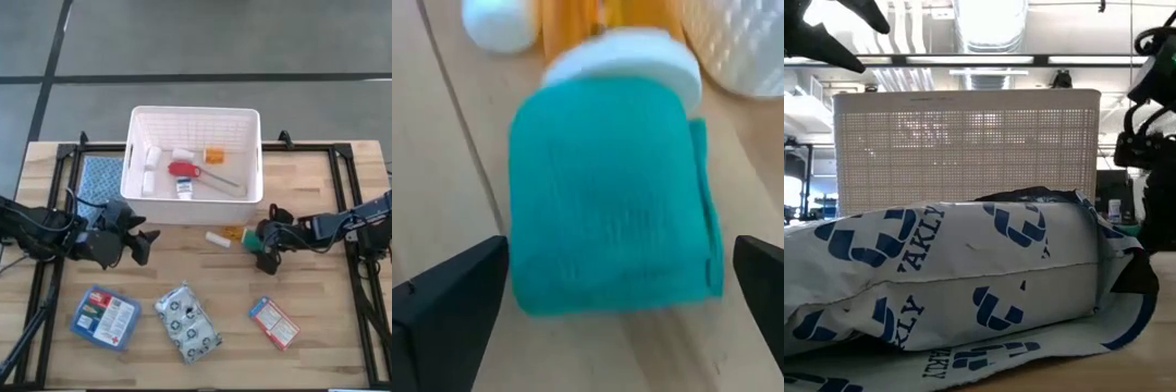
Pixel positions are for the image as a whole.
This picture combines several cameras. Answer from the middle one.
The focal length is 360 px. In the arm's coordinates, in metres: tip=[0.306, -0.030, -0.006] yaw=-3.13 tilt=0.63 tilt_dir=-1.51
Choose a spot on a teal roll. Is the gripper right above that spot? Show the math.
Teal roll: pixel (610, 212)
Where the gripper would land: (631, 256)
Offset right in the picture ≈ -0.006 m
Offset up in the picture ≈ 0.007 m
Picture right, in the arm's axes = (cos(yaw), sin(yaw)) = (cos(-3.13), sin(-3.13)) = (-1.000, -0.012)
Picture up, in the arm's axes = (-sin(yaw), cos(yaw)) = (0.012, -1.000)
Move = offset right × picture right + offset up × picture up = -0.006 × (-1.000, -0.012) + 0.007 × (0.012, -1.000) = (0.006, -0.007) m
Goal = tip + move = (0.306, -0.030) + (0.006, -0.007) = (0.312, -0.037) m
Distance to move = √(0.006² + (-0.007)²) = 0.009 m
Lined up (within 0.02 m)? 0.009 < 0.02, so yes
